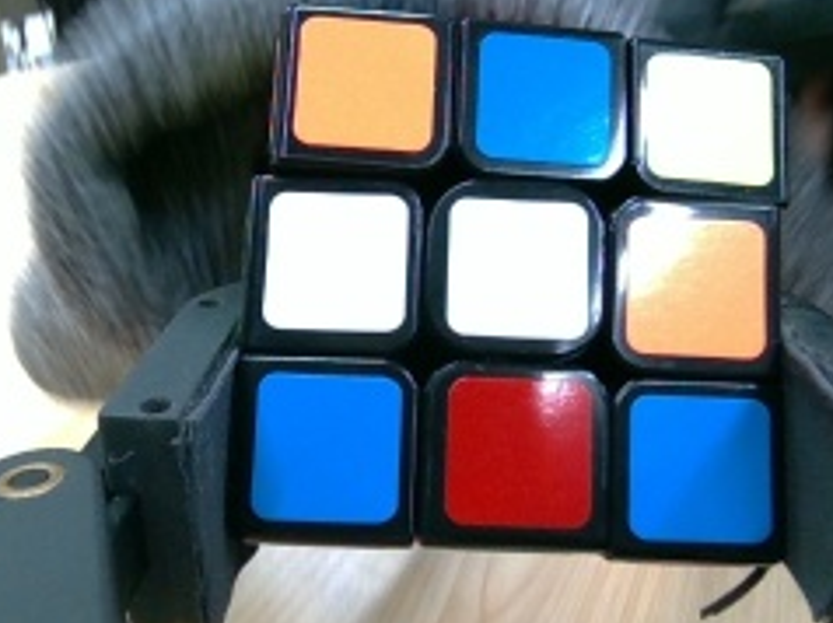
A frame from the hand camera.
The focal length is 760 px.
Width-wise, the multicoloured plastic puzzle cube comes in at 0.060 m.
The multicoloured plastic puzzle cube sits 0.085 m from the camera.
